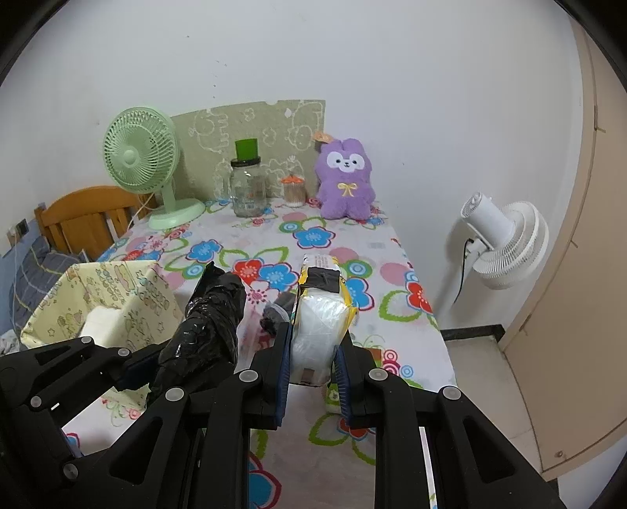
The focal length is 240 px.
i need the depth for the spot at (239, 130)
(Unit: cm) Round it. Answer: Approximately 56 cm.
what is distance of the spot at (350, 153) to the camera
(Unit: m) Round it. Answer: Approximately 0.54 m.
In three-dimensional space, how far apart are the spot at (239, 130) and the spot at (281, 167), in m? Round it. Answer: Approximately 0.16 m.
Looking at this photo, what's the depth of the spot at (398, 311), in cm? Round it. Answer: Approximately 32 cm.
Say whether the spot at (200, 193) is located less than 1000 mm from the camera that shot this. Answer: Yes.
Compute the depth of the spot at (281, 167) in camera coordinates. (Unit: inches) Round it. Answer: Approximately 25 in.
